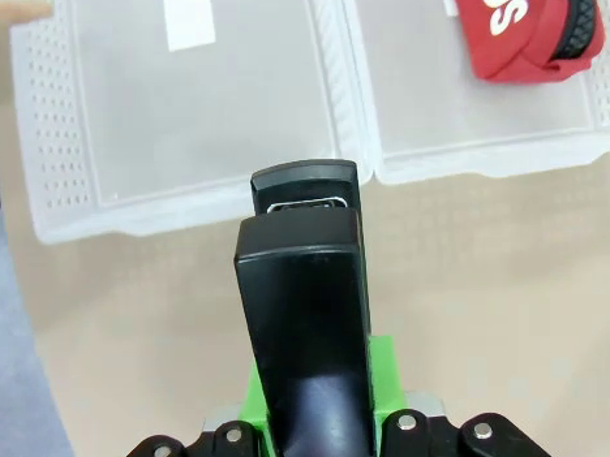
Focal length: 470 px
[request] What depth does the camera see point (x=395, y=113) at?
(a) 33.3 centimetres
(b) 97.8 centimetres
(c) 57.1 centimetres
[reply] (a)
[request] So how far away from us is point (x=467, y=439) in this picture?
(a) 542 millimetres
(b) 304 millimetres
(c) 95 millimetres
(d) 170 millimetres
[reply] (c)
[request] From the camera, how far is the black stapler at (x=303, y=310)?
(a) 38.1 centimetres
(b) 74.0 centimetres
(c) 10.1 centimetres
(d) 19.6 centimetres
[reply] (c)
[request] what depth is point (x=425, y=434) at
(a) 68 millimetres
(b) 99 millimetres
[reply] (b)
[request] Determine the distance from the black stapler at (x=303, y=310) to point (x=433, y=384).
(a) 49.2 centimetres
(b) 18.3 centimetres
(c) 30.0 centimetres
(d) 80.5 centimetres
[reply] (c)
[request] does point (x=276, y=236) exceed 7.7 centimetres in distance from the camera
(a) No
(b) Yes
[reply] (b)
